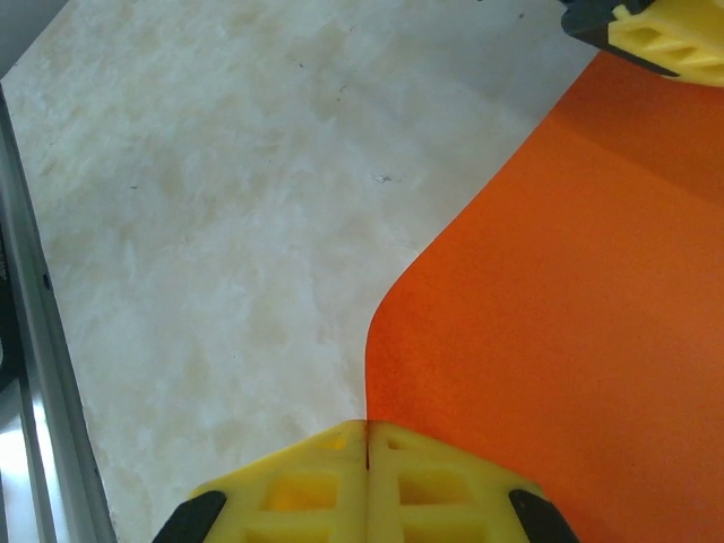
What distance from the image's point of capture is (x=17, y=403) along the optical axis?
238mm

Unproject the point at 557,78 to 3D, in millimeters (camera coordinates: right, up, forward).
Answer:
(69, 70, 157)

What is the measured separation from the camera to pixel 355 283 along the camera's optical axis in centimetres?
16.6

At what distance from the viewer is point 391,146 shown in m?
0.181

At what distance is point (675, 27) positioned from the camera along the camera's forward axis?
94 millimetres

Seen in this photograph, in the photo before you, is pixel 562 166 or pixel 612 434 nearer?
pixel 612 434

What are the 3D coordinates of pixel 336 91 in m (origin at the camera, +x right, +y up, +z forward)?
(-0.012, 0.087, 0.208)

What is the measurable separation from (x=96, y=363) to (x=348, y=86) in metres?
0.183

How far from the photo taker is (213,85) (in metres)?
0.258

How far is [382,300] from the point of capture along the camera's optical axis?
156mm

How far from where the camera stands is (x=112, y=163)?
0.281m

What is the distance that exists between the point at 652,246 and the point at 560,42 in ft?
0.292

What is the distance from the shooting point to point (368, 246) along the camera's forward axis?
0.557 ft

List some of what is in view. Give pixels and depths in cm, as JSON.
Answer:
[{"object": "paper", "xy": [554, 328], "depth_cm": 12.3}, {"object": "pale marble-look table", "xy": [204, 225], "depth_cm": 21.9}, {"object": "metal rail", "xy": [20, 373], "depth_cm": 24.6}]

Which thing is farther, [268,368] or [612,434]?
[268,368]

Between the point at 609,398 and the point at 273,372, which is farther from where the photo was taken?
the point at 273,372

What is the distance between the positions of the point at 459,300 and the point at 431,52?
11.4cm

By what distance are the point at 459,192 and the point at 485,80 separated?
0.049 m
